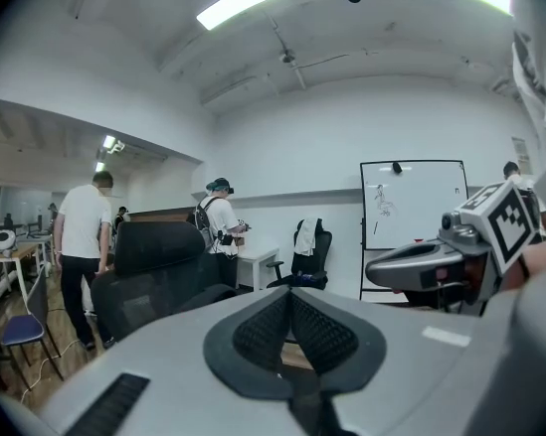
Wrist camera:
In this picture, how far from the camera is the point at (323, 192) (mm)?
1727 mm
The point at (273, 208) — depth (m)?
2.068 m
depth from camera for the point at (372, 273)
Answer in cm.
14.8 cm
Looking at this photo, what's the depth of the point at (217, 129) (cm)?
246.0 cm
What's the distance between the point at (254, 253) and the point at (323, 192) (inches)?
43.8 in
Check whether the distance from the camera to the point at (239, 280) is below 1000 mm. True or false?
false
